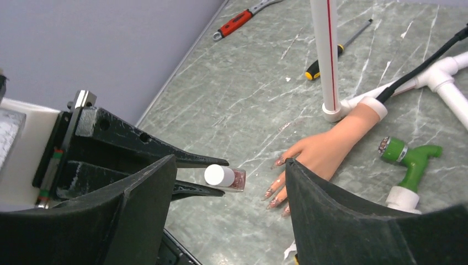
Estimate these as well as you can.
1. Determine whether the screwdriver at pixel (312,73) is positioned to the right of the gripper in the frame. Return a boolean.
True
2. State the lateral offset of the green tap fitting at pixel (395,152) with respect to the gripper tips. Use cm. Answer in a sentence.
That's 26.2 centimeters to the right.
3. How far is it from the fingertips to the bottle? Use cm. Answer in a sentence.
That's about 4.5 centimeters.
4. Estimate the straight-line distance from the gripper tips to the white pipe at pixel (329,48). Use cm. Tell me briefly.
My estimate: 21.8 centimeters.
